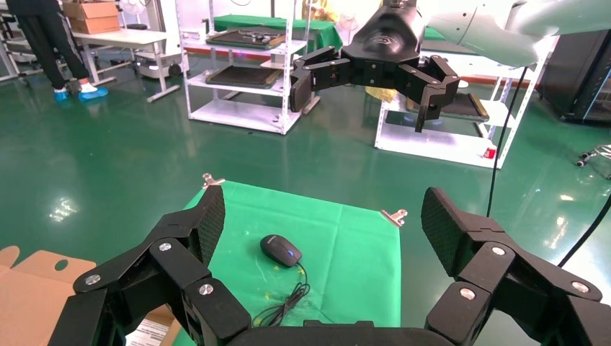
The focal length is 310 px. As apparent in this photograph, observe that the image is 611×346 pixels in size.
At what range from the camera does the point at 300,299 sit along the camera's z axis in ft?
2.083
